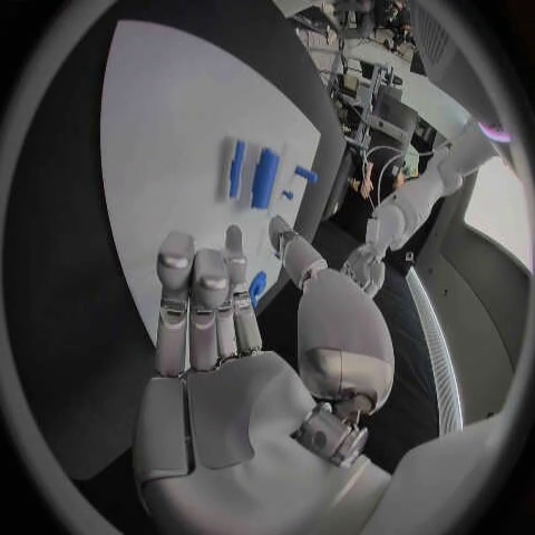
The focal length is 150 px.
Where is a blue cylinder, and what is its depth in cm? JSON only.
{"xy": [266, 169], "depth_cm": 16.8}
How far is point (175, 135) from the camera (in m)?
0.09
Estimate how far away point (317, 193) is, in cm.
49.7
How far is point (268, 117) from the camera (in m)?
0.16
